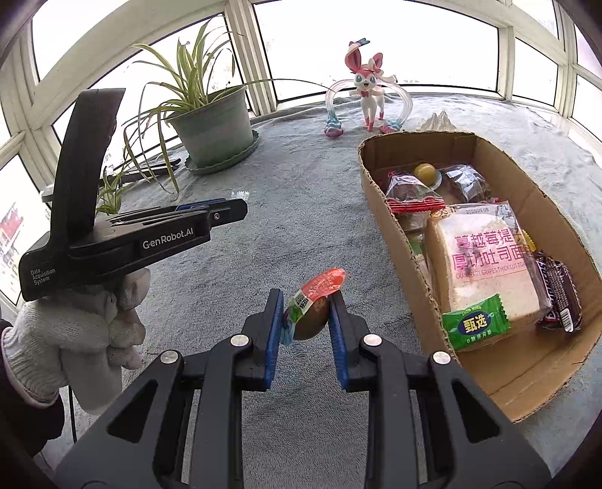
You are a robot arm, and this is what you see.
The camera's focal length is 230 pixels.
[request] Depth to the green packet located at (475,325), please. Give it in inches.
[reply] 3.9 inches.
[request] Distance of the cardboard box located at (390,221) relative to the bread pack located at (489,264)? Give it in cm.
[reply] 8.2 centimetres.
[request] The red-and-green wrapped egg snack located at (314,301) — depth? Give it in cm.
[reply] 10.2 centimetres.
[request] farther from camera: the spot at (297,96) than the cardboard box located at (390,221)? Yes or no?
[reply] Yes.
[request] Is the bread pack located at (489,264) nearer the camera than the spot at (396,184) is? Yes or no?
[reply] Yes.
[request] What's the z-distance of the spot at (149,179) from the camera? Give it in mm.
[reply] 428 millimetres.
